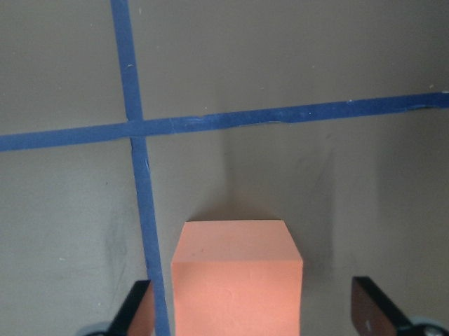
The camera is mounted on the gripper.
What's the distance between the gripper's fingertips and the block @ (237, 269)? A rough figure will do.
I'd put it at 2 cm.
